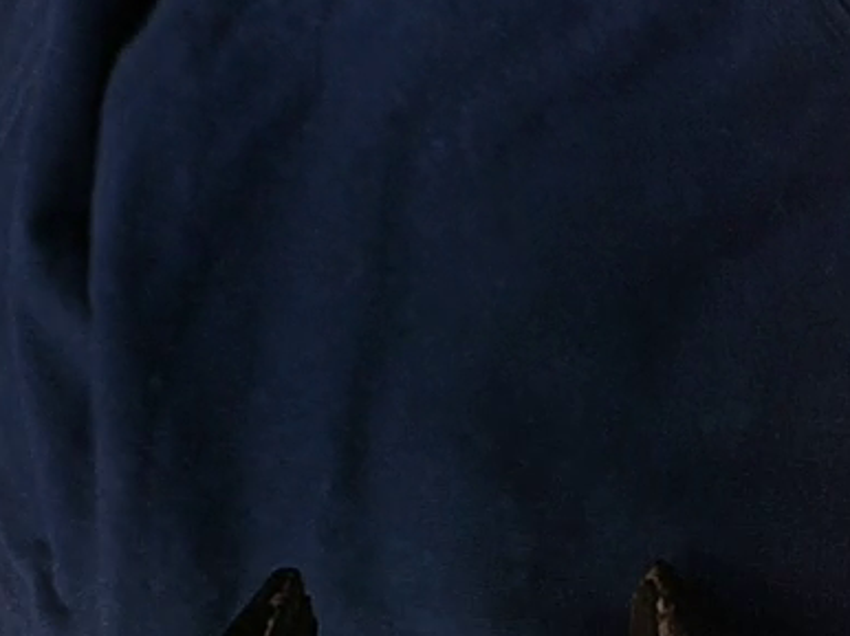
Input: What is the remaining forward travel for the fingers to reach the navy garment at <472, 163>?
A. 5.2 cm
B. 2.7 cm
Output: A.
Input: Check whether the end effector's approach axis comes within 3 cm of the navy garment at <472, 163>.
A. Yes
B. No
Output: B.
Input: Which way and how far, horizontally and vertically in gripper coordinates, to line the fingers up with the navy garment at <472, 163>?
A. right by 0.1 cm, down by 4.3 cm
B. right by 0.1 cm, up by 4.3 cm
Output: B.
